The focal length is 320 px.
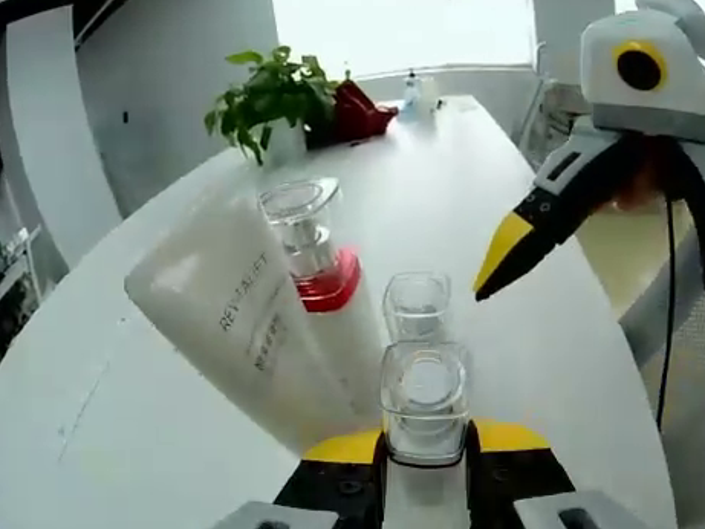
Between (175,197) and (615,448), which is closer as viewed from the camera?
(615,448)

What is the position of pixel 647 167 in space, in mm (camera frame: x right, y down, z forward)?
(169, -61, 124)

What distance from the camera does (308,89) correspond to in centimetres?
74.1

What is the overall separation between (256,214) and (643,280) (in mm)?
1776

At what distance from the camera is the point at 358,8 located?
1.727m

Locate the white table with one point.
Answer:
(92, 430)

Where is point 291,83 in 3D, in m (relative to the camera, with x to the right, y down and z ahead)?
(-0.172, -0.460, 0.731)

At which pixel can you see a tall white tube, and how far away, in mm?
(246,314), 91 mm

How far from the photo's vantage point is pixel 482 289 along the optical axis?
6.25 inches

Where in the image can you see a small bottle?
(410,92)

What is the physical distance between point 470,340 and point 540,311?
7.5 centimetres

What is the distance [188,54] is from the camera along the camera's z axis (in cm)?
202.7

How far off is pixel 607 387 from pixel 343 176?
596 millimetres

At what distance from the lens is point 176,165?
2629 mm

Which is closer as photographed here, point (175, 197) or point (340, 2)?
point (175, 197)

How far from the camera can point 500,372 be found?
219 millimetres

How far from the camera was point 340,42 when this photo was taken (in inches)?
74.59

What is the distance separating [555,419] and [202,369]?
0.218 meters

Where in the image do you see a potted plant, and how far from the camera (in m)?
[271, 95], 0.727 m

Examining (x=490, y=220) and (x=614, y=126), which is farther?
(x=490, y=220)

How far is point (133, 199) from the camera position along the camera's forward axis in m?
2.900
